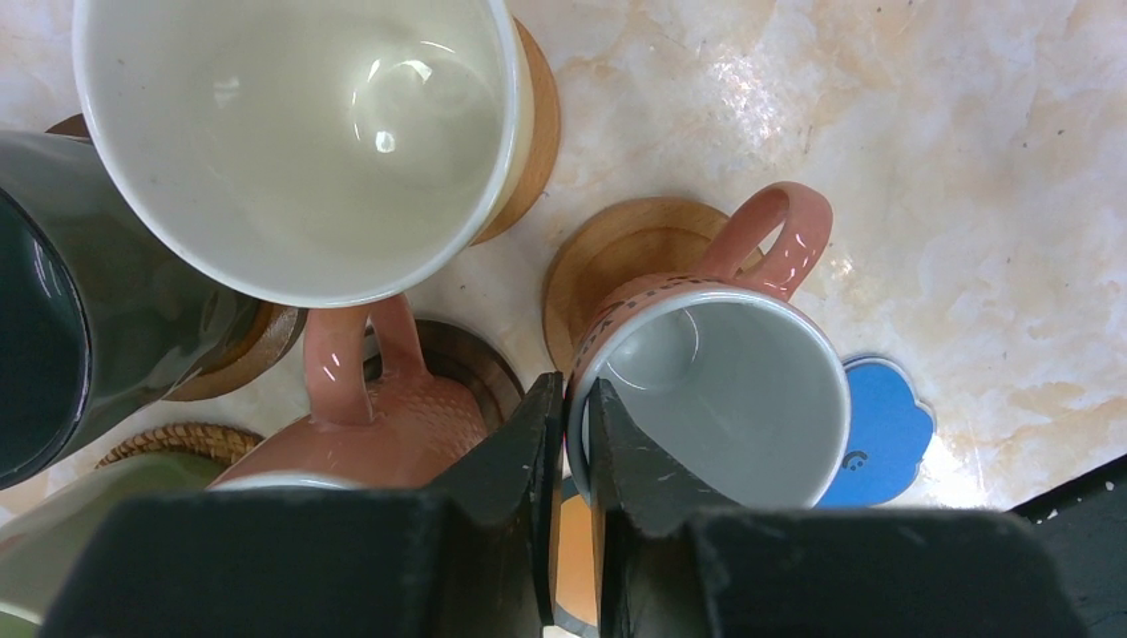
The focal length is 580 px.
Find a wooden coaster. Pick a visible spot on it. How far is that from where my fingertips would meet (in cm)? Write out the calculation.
Where the fingertips would meet: at (573, 394), depth ≈ 14.9 cm
Wooden coaster: at (647, 238), depth ≈ 21.2 cm
Forward = object depth − fingertip depth = 21.2 − 14.9 = 6.3 cm
Right of the fingertips ≈ 2.8 cm
Down from the fingertips ≈ -4.9 cm
Distance = √(forward² + right² + down²) = √(6.3² + 2.8² + (-4.9)²) = 8.5 cm
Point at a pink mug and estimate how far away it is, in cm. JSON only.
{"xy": [388, 428], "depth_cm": 14.8}
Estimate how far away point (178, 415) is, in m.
0.24
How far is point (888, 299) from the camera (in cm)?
22.4
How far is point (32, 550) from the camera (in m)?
0.17
